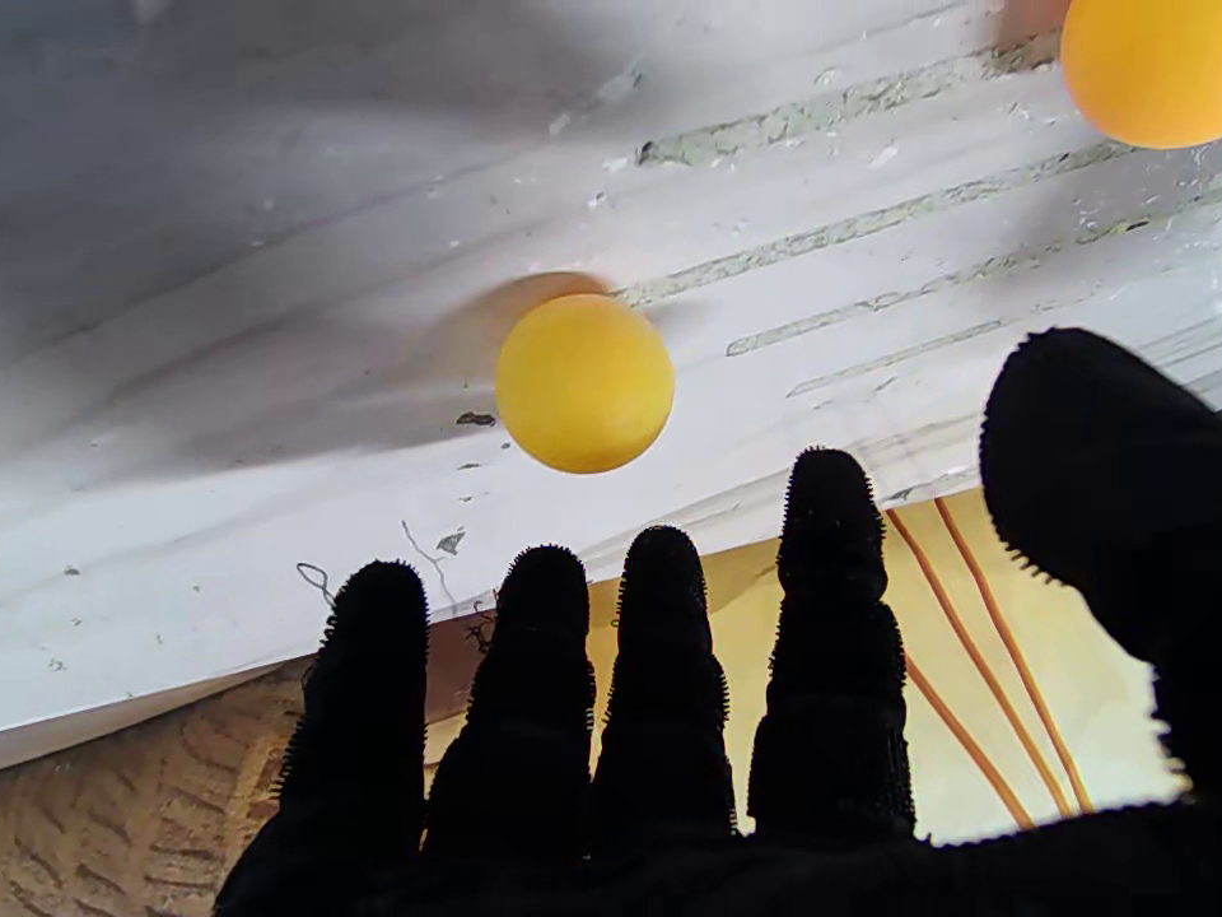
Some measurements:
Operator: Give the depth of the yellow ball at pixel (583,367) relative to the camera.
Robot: about 14.4 centimetres
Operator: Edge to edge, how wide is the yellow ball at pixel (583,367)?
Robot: about 3.9 centimetres
